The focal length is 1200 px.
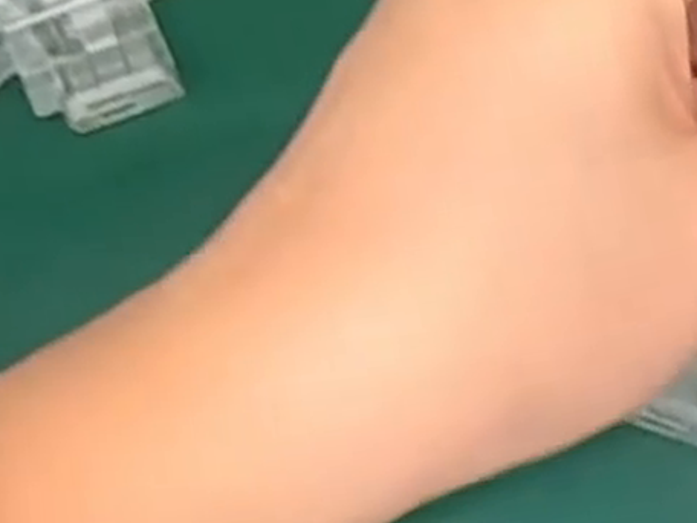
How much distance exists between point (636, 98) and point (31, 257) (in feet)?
0.508

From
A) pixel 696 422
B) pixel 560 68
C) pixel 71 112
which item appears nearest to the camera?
pixel 560 68

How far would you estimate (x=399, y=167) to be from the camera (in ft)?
0.497

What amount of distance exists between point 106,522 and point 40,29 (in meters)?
0.138

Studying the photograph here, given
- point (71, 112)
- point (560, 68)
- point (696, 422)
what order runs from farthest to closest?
point (71, 112) → point (696, 422) → point (560, 68)

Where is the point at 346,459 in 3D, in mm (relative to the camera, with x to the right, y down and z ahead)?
(0, 25, 152)

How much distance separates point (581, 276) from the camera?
5.72 inches

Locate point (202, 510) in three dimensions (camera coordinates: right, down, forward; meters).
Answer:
(-0.018, 0.031, 0.152)

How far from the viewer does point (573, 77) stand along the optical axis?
14.2cm

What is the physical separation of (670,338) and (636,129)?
0.026 metres

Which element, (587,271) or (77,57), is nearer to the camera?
(587,271)

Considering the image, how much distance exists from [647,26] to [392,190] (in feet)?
0.122

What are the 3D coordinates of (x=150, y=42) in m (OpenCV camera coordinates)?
(-0.040, -0.045, 0.257)

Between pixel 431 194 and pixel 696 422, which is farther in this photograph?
pixel 696 422

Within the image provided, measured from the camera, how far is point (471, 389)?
0.149 meters

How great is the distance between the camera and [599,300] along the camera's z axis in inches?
5.72

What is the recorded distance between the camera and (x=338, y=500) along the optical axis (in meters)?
0.152

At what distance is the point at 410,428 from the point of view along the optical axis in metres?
0.151

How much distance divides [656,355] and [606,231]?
0.017 m

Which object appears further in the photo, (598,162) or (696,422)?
(696,422)

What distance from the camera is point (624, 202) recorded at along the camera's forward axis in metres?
0.144

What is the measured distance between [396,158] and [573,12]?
0.093 feet

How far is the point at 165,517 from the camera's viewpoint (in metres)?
0.151
